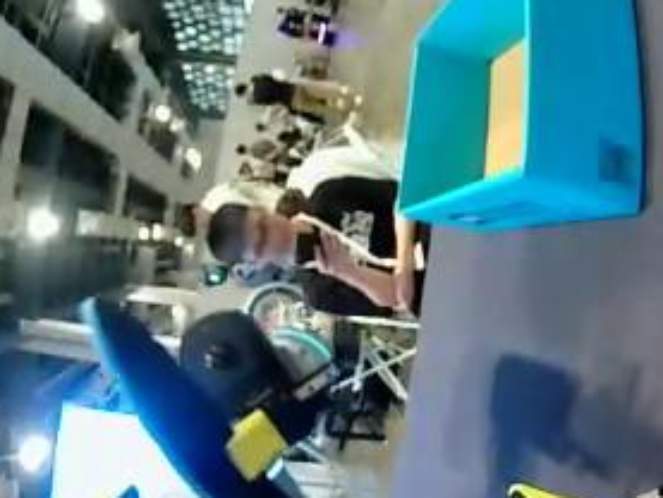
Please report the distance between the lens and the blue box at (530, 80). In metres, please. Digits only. 0.40
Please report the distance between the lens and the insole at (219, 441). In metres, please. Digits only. 0.23
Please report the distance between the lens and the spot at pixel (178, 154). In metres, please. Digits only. 7.64
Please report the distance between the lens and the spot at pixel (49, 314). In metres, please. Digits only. 6.61
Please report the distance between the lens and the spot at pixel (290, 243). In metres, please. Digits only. 1.51
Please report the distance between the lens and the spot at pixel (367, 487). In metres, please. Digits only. 3.62
